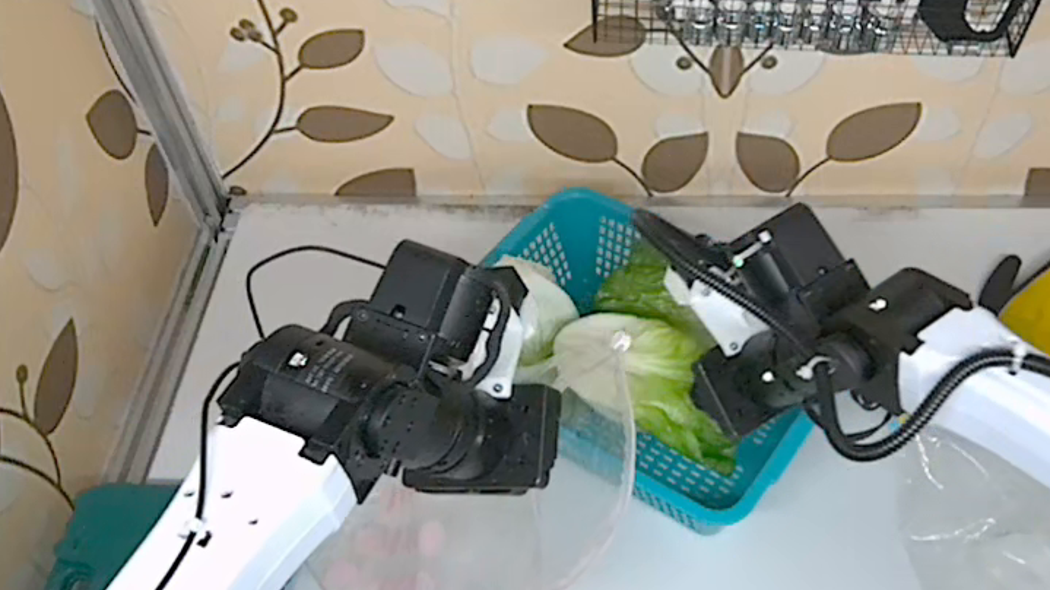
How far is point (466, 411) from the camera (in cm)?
62.8
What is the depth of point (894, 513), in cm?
98.2
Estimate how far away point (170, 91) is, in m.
1.144
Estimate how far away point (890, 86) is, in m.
1.142
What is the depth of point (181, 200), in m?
1.236
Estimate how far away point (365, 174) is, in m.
1.245
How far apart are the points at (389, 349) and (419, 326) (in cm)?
2.1
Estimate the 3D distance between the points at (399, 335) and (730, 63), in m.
0.651
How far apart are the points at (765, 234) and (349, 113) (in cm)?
65.5
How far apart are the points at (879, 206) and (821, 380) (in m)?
0.618
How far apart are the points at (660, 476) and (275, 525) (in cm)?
44.8
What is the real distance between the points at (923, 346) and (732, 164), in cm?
64.9
